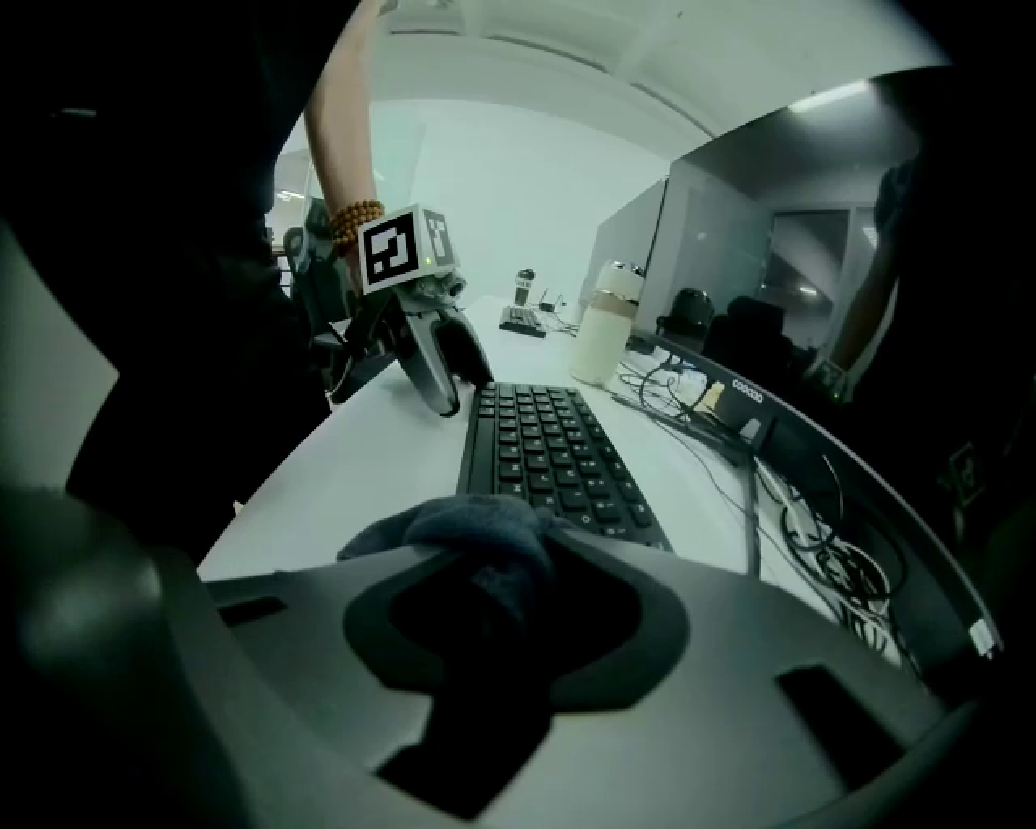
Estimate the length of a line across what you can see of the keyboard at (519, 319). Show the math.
Real size ≈ 13.8 cm
Edges: (501, 315), (543, 325)
Size in pixels = √((543 − 501)² + (325 − 315)²) = 43 px
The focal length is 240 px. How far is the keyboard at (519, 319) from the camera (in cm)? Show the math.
Depth = focal length × real size / size in pixels = 240 × 13.8 / 43 = 77.0 cm
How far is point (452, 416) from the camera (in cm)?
23.3
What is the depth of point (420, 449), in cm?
18.4
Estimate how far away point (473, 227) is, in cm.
184.7
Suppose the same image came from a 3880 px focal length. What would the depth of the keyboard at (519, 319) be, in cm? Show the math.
Depth = focal length × real size / size in pixels = 3880 × 13.8 / 43 = 1245.2 cm
